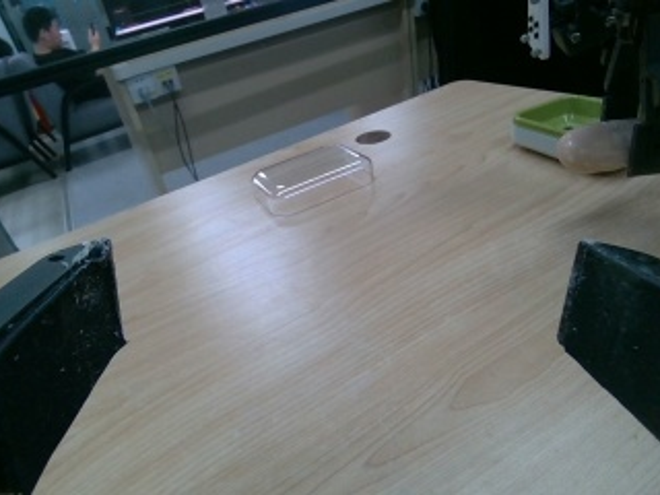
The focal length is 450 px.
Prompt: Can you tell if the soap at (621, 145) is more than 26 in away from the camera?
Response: no

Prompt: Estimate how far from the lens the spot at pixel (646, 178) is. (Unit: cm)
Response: 42.8 cm from the camera.

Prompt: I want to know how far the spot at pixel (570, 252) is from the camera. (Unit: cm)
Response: Approximately 36.2 cm.

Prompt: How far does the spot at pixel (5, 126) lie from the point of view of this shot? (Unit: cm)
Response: The spot at pixel (5, 126) sits about 237.5 cm away.

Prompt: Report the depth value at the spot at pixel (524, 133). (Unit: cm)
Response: The depth is 49.5 cm.

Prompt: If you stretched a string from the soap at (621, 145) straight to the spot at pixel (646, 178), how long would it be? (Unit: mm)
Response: Around 118 mm.

